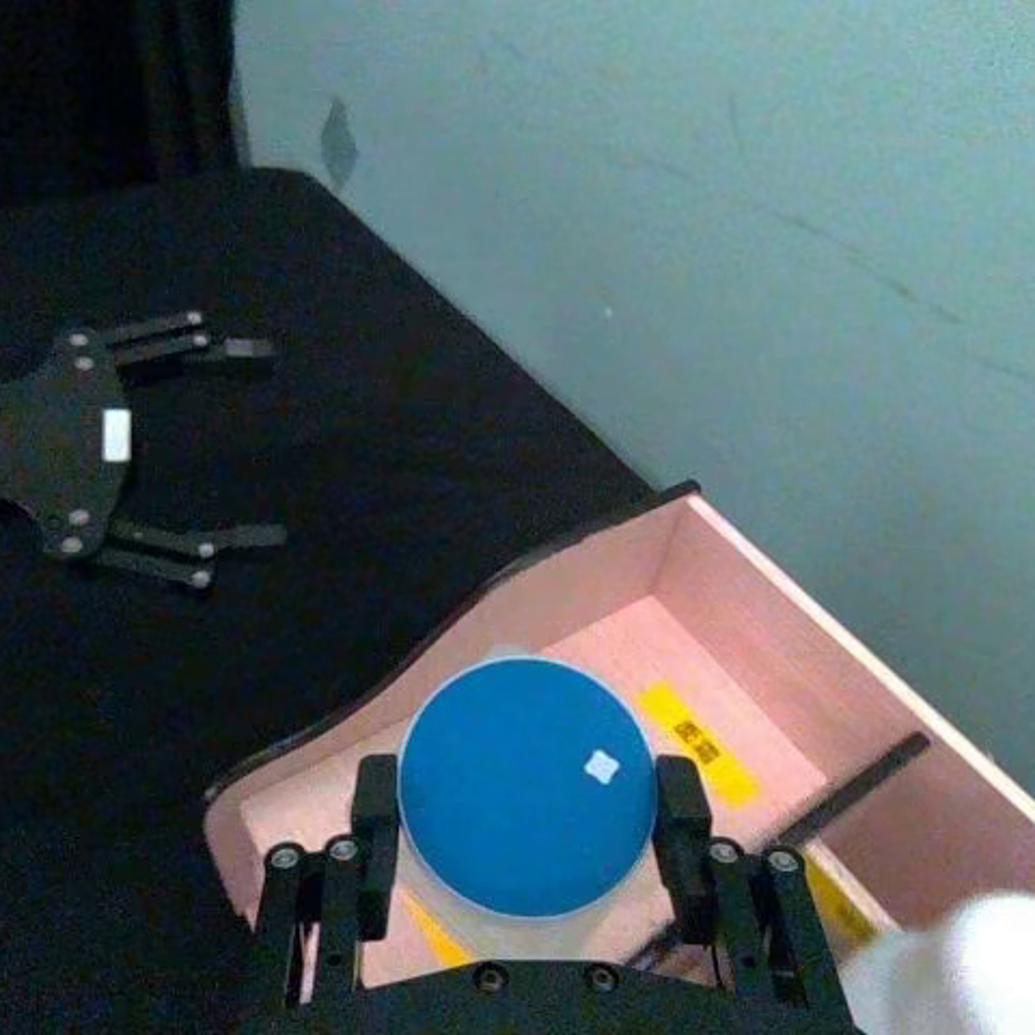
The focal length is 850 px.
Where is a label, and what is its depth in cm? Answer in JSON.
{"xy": [725, 775], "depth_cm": 28.3}
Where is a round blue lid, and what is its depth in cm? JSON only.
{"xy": [525, 766], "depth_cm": 15.5}
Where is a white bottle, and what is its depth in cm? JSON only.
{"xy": [1008, 964], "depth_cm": 14.1}
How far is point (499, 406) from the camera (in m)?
0.543
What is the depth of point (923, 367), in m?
0.338
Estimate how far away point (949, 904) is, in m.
0.259
